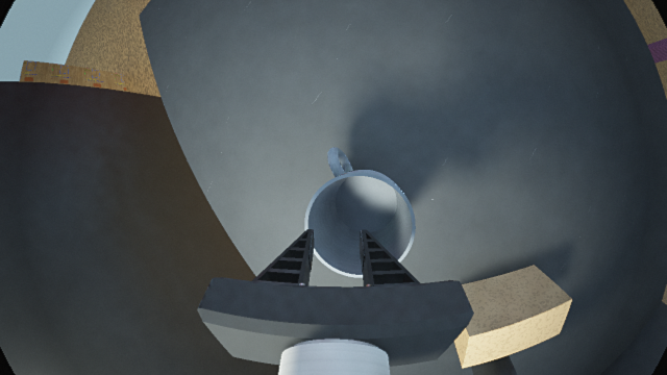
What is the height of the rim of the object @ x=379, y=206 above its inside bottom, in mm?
100
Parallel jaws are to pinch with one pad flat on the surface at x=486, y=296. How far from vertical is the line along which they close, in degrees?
90
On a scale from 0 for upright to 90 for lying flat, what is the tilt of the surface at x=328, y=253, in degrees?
2
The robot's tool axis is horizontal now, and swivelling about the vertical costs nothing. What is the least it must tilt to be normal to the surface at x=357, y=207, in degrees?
90
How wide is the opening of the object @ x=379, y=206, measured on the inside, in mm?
91
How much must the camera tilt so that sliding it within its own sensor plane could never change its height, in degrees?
14
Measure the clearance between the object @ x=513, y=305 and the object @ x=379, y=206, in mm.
132
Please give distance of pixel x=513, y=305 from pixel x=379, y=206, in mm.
225
